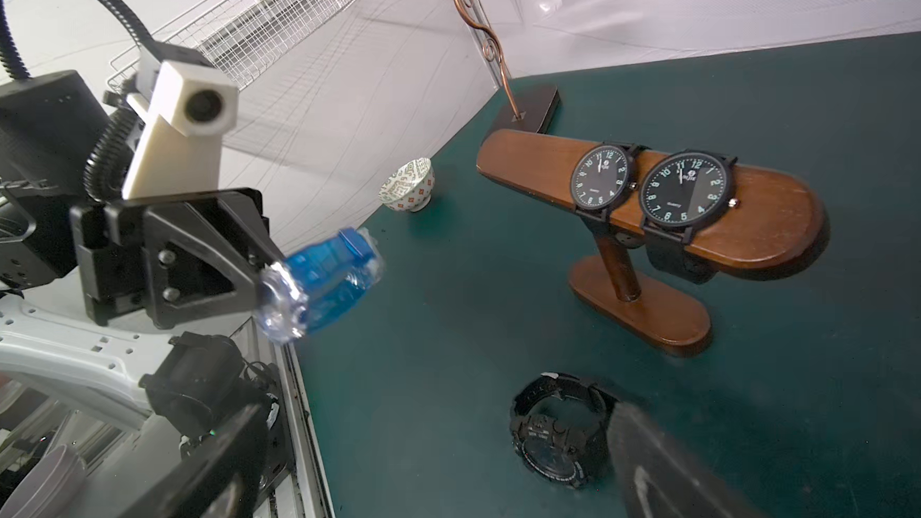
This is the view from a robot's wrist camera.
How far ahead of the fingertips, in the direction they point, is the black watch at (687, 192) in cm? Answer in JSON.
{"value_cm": 10.2}

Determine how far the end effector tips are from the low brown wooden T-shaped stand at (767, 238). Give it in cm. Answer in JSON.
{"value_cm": 15.8}

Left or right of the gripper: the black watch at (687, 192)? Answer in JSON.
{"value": "right"}

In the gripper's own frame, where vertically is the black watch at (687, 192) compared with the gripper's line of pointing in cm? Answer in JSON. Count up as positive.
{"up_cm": 2.3}

